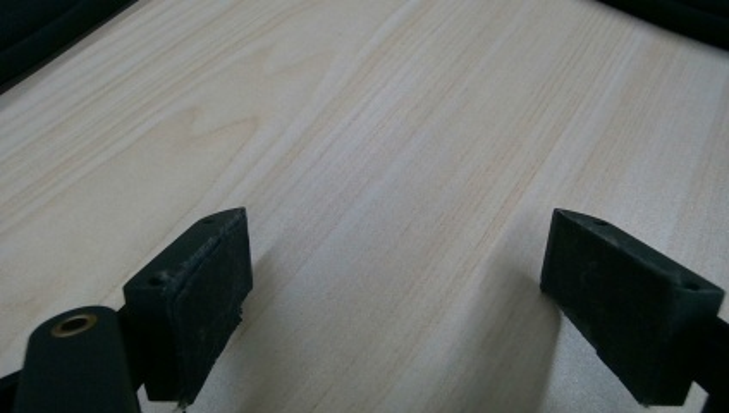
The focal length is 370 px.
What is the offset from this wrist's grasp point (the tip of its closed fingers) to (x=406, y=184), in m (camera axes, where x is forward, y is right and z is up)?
(0.007, 0.004, 0.014)

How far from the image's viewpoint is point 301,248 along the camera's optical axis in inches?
4.35

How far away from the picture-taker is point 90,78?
0.461ft

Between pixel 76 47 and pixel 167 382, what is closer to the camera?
pixel 167 382

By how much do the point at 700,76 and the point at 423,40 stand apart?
0.11 m

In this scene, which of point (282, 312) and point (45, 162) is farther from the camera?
point (45, 162)

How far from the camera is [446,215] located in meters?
0.12

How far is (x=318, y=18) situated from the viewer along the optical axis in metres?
0.16

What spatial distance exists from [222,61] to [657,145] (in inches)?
6.39

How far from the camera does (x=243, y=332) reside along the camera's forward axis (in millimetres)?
99

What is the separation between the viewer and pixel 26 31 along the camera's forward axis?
13.9 cm

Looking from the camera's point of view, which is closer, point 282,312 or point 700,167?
point 282,312

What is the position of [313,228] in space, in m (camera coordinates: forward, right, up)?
(0.114, -0.015, -0.006)

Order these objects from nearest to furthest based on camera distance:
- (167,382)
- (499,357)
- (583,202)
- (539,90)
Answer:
(167,382), (499,357), (583,202), (539,90)

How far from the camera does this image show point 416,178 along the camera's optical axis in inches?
4.80

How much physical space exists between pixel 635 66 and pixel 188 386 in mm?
182

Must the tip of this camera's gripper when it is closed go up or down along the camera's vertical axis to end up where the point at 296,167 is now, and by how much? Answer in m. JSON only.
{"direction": "up", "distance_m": 0.020}

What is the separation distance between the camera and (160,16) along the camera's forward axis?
158 mm

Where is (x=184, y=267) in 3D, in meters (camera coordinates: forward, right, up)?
(0.065, -0.031, -0.011)

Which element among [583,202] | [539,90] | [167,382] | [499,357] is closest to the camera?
[167,382]

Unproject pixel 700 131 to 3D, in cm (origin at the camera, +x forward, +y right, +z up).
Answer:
(13.1, 11.9, 2.7)

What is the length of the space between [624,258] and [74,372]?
90mm

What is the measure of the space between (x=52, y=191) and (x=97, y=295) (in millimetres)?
41

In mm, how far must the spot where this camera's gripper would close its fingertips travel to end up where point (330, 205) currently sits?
22

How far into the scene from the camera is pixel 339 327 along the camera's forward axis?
0.10 metres

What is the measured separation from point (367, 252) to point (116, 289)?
0.07 metres

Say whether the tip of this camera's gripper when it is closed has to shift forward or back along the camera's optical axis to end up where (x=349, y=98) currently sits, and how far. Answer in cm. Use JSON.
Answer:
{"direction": "forward", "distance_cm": 2.4}
